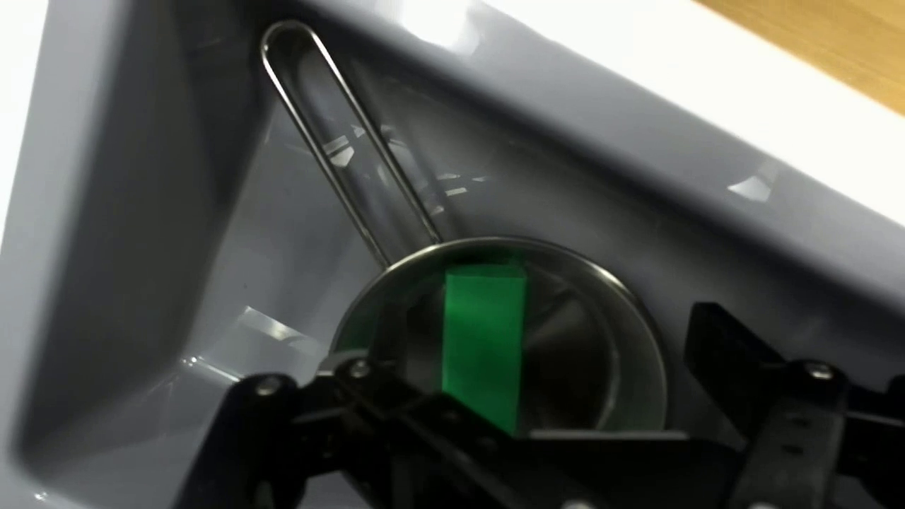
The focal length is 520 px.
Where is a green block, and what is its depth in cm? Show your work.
Position in the image: (484, 332)
Edges: (442, 343), (521, 348)
Size in pixels = √((521 - 442)² + (348 - 343)²) = 79 px
Actual size ≈ 2.8 cm
Depth = focal length · actual size / size in pixels = 520 · 2.8 / 79 = 18.4 cm
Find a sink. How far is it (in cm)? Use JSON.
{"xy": [142, 233], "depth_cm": 15.5}
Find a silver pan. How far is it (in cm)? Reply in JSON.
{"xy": [640, 353], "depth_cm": 18.2}
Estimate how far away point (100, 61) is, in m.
0.112
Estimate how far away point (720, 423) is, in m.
0.201
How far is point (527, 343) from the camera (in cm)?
19.4
